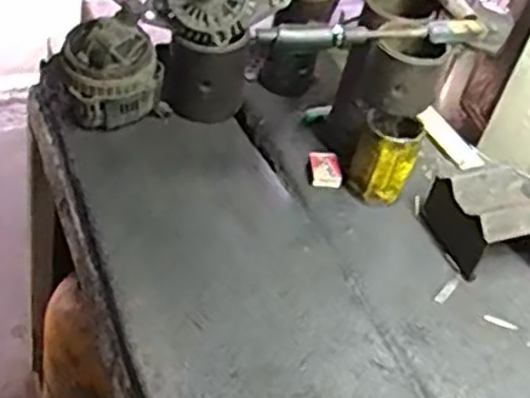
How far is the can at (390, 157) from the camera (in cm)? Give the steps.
Edge pixels: (401, 117), (370, 204)
Actual size ≈ 12.1 cm
Size in the image = √((401 - 370)² + (204 - 117)²) = 92 px
Focal length ≈ 740 px
Distance from the camera = focal length × actual size / size in the image = 740 × 12.1 / 92 = 97.3 cm
